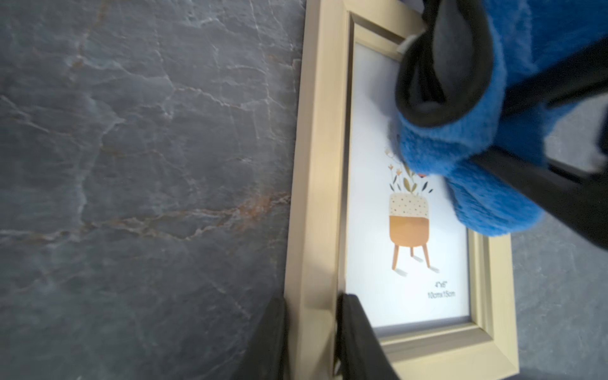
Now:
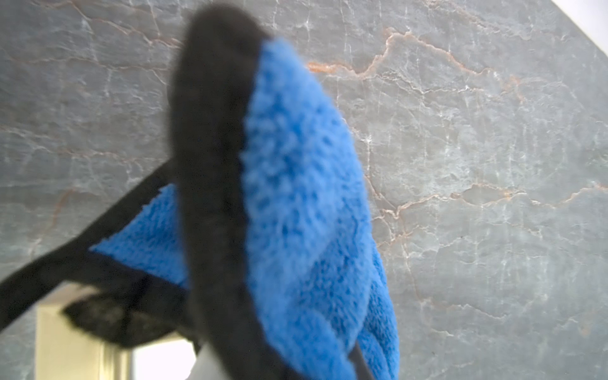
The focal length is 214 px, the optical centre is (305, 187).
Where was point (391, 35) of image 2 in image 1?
out of view
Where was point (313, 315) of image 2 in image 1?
moved
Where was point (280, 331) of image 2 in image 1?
moved
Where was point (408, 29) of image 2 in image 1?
out of view
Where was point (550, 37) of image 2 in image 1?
out of view
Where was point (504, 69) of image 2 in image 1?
out of view
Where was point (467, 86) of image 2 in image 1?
out of view
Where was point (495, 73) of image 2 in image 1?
out of view
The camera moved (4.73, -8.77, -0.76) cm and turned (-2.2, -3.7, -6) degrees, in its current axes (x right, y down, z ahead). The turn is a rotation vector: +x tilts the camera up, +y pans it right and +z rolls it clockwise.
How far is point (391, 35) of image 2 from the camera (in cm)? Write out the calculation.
Same point in image 1: out of view, so can't triangulate
Depth ≈ 15.4 cm
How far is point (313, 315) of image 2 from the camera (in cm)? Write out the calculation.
Same point in image 1: it moved, so can't triangulate
Depth ≈ 6.5 cm
